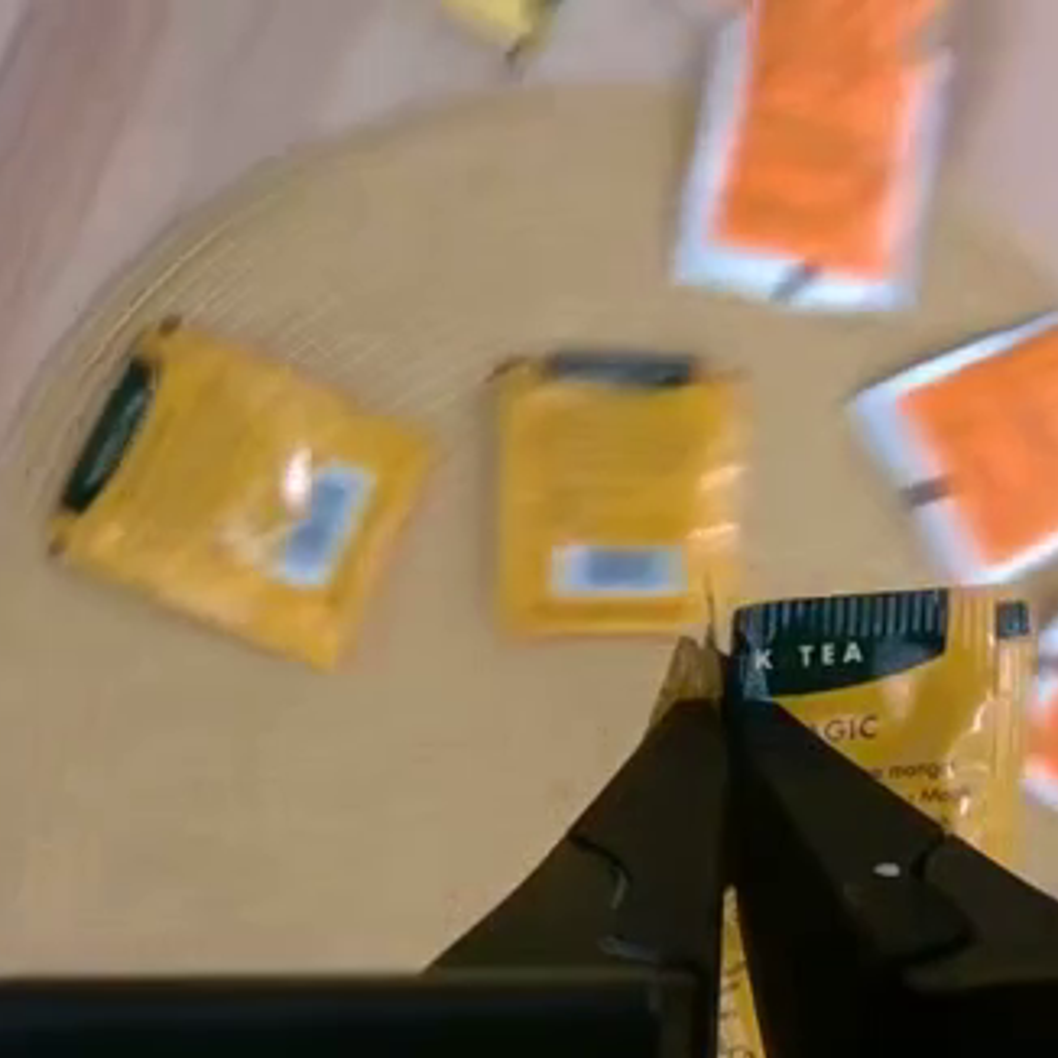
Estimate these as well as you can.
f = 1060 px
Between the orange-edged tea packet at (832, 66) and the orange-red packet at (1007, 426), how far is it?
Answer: Approximately 4.6 inches
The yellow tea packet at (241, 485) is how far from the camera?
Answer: Approximately 10.3 inches
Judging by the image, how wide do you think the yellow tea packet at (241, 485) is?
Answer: Approximately 3.0 inches
